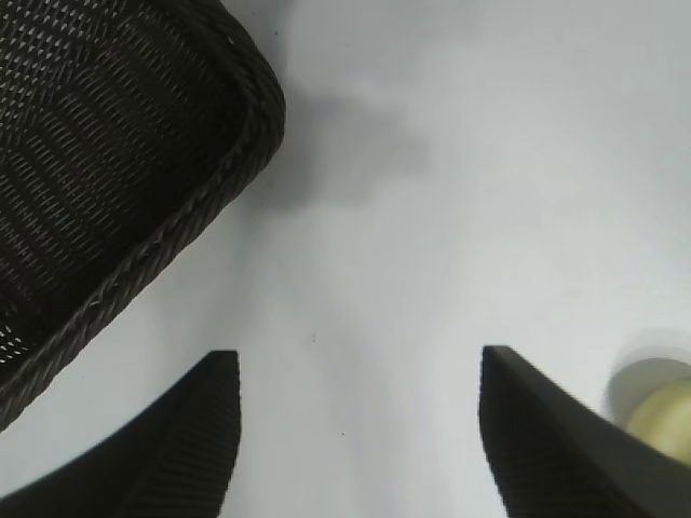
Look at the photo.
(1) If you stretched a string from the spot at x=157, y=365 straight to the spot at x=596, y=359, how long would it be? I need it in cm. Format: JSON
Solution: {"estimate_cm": 25.3}
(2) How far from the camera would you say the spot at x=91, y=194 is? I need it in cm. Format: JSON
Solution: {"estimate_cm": 34.5}
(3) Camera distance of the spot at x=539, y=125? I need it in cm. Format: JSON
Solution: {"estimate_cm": 29.7}
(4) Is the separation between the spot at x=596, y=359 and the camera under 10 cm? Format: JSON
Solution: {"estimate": false}
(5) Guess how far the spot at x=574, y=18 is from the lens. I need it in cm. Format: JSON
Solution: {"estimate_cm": 29.3}
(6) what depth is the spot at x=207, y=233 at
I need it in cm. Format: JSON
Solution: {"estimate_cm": 33.3}
